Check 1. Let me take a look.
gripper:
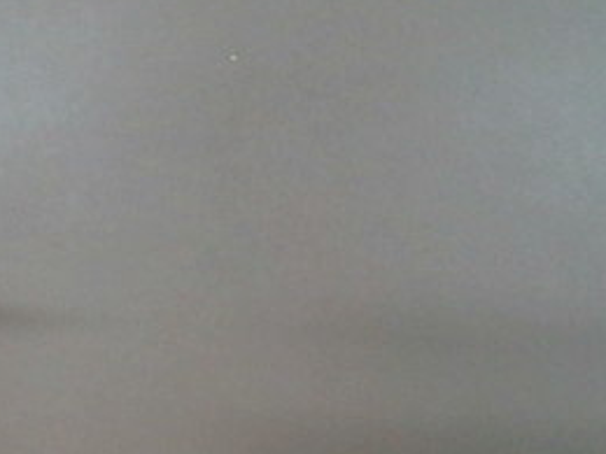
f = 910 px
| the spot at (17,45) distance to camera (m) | 0.619 |
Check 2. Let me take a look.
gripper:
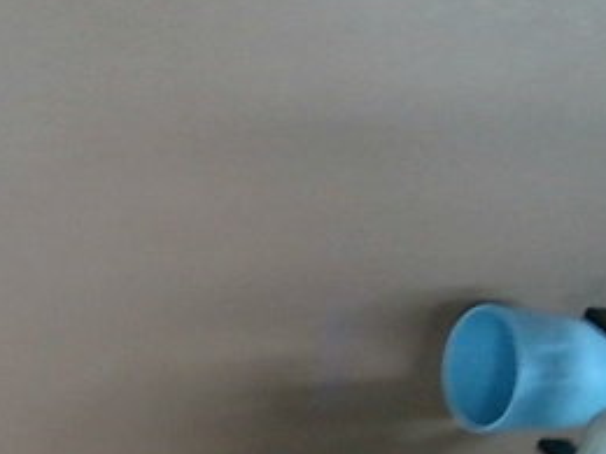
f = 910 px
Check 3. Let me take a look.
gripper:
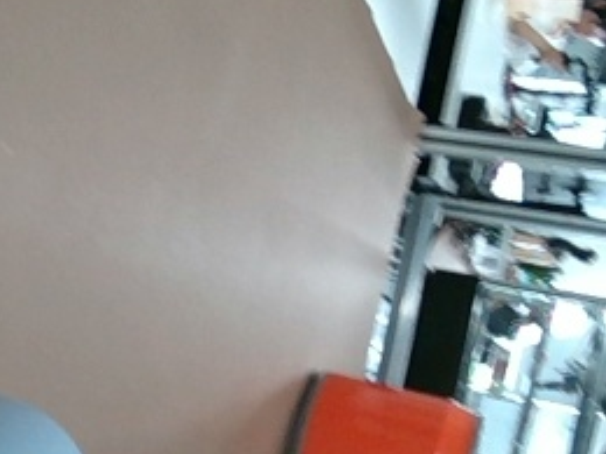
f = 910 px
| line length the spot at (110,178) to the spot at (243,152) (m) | 0.239 |
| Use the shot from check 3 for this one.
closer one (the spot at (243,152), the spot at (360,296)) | spot at (243,152) |
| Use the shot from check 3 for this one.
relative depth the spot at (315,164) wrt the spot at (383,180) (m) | -0.460 |
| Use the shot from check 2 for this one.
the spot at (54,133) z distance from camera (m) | 0.515 |
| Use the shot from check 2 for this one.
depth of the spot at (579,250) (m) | 0.635 |
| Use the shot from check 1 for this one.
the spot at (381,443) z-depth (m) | 0.671 |
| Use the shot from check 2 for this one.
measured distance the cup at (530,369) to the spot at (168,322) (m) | 0.215 |
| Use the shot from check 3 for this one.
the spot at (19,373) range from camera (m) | 0.433 |
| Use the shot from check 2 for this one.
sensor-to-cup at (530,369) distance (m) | 0.548 |
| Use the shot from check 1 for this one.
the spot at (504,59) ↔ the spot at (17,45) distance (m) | 0.339 |
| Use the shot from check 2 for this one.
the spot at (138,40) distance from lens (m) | 0.521 |
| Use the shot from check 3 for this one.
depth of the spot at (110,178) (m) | 0.501 |
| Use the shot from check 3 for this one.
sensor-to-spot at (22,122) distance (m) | 0.401 |
